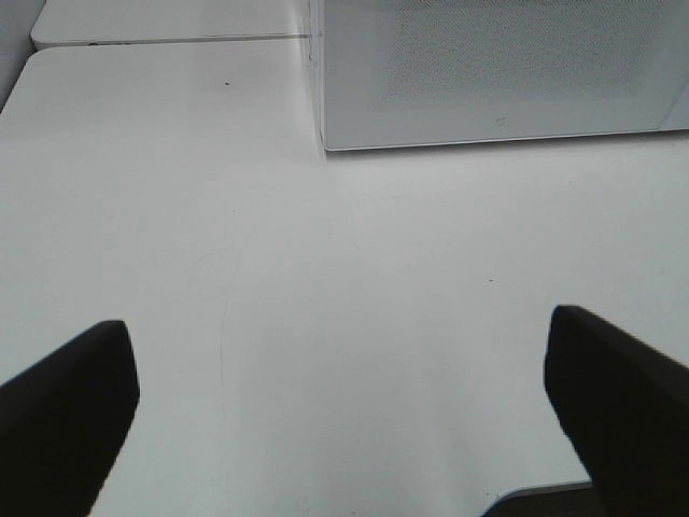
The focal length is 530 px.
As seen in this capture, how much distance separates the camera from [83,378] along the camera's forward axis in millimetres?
99

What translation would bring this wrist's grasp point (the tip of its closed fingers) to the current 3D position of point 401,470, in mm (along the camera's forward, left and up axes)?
(237, -39, -125)

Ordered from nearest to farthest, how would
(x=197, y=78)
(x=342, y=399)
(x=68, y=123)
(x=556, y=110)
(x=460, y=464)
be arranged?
(x=460, y=464) < (x=342, y=399) < (x=556, y=110) < (x=68, y=123) < (x=197, y=78)

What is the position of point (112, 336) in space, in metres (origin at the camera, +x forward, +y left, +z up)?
(0.110, 0.047, -0.021)

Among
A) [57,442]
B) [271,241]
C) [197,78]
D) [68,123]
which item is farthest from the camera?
[197,78]

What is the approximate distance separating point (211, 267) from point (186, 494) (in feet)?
0.600

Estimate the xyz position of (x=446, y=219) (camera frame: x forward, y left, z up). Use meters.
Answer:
(0.505, -0.099, 0.015)

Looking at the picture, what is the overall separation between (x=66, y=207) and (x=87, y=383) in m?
0.462

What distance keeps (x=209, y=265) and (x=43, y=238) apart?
15.5cm

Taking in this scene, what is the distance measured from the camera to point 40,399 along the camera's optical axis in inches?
3.42

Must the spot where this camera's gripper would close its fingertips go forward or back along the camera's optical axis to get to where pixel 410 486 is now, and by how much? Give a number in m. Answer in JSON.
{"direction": "forward", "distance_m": 0.230}

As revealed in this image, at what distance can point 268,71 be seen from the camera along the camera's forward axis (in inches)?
26.15

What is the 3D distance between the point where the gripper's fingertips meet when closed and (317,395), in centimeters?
28.2

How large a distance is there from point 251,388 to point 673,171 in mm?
474

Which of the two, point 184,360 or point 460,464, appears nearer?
point 460,464

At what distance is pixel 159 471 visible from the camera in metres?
0.354

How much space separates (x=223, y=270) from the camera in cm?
46.1

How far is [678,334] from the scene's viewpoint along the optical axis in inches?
16.86

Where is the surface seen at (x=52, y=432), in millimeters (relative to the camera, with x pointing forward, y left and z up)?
(90, 49, -33)

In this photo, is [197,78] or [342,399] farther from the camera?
[197,78]

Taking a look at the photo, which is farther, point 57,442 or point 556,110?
point 556,110

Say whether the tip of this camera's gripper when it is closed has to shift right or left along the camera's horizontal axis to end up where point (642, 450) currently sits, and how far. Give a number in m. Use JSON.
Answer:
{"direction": "right", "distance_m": 0.050}

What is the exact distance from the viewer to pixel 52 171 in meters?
0.539

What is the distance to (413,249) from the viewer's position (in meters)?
0.481

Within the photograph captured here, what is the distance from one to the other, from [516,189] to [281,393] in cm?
30.8

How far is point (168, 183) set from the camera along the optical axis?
0.530 meters

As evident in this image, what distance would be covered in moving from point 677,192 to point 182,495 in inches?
20.47
